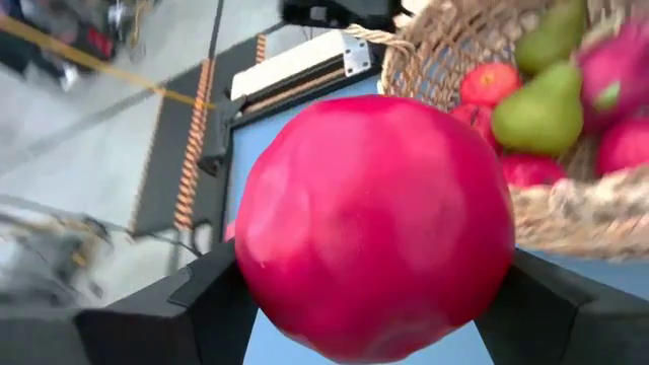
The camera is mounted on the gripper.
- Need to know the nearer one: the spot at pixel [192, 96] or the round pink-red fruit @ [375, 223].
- the round pink-red fruit @ [375, 223]
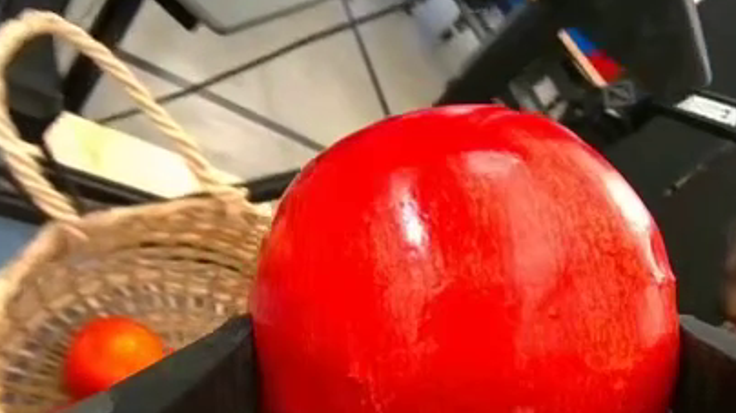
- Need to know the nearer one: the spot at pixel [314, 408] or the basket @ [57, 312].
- the spot at pixel [314, 408]
